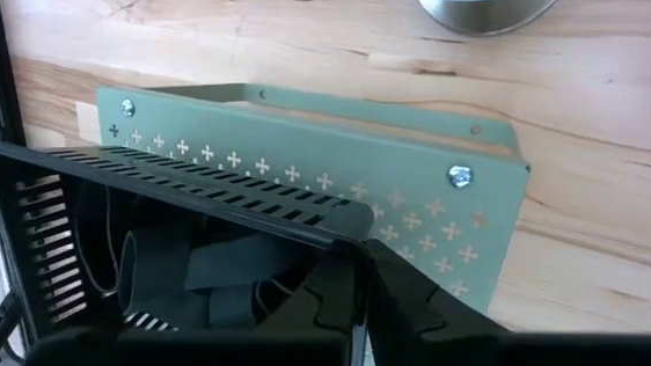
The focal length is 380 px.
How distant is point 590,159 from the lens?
240 millimetres

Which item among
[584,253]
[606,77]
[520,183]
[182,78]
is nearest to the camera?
[520,183]

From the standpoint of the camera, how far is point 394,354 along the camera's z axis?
7.2 cm

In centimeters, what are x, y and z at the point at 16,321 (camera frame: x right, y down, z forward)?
(-43.4, 19.5, 51.7)

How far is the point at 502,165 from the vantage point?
13.5 cm

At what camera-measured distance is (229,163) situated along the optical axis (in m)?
0.18

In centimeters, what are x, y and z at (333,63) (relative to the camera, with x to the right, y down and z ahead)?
(0.6, -9.2, 29.1)

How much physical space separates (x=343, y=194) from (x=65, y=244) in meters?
0.14

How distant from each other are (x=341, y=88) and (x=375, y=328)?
0.769 feet

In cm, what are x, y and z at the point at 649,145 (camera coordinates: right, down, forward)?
(19.4, -2.2, 22.6)

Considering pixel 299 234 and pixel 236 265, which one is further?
pixel 236 265

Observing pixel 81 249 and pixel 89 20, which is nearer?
pixel 81 249

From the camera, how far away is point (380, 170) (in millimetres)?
154

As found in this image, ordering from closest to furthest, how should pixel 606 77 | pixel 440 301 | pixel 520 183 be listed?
1. pixel 440 301
2. pixel 520 183
3. pixel 606 77

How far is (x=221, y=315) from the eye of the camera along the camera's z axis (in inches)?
5.61

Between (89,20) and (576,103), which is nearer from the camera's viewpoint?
(576,103)

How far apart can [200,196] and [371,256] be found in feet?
0.21

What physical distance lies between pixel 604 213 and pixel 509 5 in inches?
5.77

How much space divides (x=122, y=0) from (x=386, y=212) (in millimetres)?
343

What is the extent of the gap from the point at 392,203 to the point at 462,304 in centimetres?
9.0

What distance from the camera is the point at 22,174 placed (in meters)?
0.17

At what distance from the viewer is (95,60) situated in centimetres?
38.7

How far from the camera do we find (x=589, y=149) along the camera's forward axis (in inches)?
9.38
